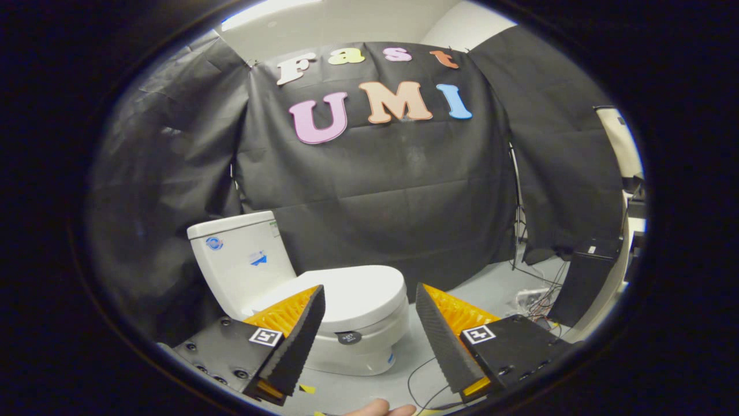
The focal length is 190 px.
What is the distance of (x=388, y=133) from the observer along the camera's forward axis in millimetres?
812

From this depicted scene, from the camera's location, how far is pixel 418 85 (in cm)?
76.8

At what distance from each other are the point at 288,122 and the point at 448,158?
836 millimetres

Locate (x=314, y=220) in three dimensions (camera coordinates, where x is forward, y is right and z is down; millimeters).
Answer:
(860, -281, 27)

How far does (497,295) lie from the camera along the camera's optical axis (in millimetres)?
749

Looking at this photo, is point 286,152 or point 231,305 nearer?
point 231,305

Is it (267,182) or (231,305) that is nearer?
(231,305)

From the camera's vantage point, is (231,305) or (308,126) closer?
(231,305)

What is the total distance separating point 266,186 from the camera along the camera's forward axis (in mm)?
825

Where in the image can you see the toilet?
(360, 297)

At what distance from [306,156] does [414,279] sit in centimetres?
89.3

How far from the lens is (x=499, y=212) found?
2.991ft

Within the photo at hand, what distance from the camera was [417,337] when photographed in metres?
0.609

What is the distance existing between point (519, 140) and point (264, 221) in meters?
1.392

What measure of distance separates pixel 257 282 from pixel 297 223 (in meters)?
0.413

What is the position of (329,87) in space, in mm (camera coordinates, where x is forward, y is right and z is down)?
(758, -240, -774)

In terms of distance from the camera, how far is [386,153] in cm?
82.6

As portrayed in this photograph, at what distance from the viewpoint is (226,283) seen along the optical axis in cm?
38.9
